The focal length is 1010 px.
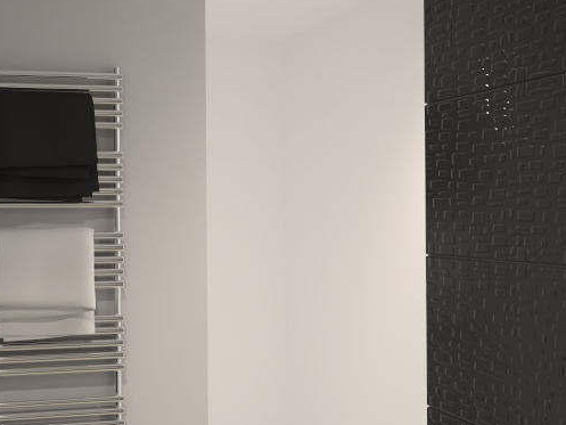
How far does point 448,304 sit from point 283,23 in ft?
13.1

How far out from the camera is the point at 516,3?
1605mm

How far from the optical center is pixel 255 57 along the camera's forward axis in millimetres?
6167

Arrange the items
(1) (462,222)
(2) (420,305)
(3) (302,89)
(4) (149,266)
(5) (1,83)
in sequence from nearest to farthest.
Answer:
(1) (462,222) < (5) (1,83) < (4) (149,266) < (2) (420,305) < (3) (302,89)

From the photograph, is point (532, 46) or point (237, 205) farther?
point (237, 205)

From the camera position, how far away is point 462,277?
1.77 m

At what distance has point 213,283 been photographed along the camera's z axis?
6076mm

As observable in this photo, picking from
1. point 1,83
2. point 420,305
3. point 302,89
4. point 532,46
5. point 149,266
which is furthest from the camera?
point 302,89

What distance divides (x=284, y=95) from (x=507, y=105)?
15.2 feet

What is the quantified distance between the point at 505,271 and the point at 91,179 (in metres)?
1.45

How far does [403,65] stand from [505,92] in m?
3.08

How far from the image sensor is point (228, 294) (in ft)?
20.0

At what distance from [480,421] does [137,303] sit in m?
1.40

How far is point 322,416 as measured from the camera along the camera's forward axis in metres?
5.65

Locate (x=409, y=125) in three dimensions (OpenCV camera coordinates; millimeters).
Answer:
(570, -392, 4621)

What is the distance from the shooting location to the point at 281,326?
6219mm

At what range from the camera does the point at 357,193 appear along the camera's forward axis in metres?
5.18

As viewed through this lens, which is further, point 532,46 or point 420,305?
point 420,305

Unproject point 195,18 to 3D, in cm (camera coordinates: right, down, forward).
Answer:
(-26, -57, 296)

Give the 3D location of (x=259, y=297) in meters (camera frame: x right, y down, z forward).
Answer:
(-0.15, 0.52, 6.17)

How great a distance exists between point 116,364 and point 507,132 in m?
1.56

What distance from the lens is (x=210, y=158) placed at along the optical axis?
6069 mm

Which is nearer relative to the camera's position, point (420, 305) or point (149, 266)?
point (149, 266)
